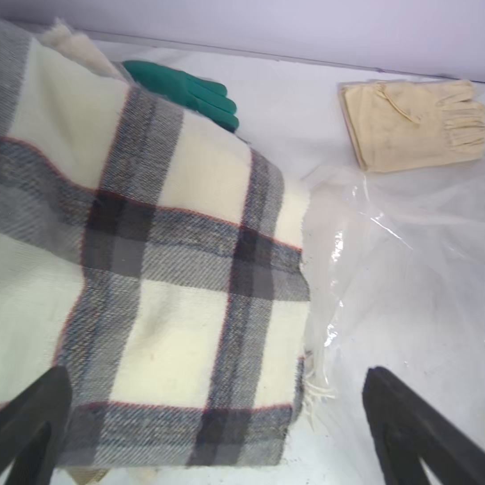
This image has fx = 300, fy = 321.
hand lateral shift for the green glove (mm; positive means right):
-46
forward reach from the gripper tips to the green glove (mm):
370
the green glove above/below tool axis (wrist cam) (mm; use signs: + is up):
45
